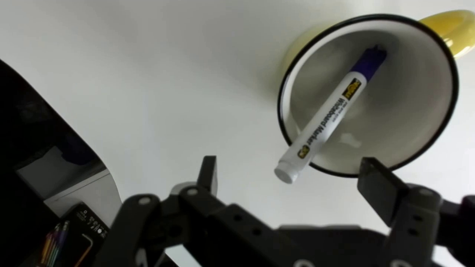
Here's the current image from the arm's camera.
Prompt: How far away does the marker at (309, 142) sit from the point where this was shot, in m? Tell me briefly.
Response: The range from the camera to the marker at (309, 142) is 0.169 m.

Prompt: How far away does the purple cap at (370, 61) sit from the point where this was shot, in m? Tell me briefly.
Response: The range from the camera to the purple cap at (370, 61) is 0.199 m.

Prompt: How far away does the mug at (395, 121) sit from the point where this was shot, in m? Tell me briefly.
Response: The range from the camera to the mug at (395, 121) is 0.187 m.

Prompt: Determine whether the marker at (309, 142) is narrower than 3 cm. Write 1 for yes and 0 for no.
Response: 1

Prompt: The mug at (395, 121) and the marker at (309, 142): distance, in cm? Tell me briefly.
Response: Taking depth into account, the mug at (395, 121) and the marker at (309, 142) are 6.7 cm apart.

